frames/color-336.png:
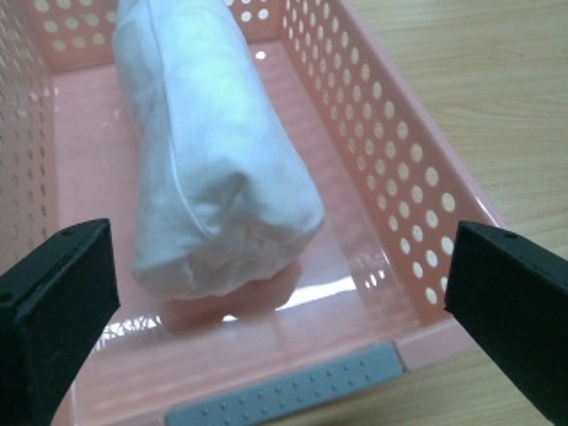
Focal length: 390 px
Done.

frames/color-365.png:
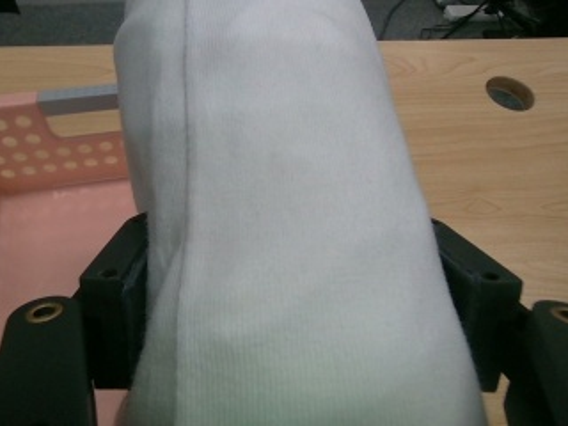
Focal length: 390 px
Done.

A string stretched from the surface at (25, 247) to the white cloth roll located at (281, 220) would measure 27.9 cm.
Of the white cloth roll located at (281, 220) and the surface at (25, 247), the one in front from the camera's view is the white cloth roll located at (281, 220).
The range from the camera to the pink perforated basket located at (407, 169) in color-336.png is 21.1 cm.
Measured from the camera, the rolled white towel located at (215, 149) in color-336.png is 14.9 cm away.
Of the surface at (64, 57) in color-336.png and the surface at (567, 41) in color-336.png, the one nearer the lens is the surface at (64, 57) in color-336.png.
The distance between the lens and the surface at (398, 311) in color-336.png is 23.3 cm.
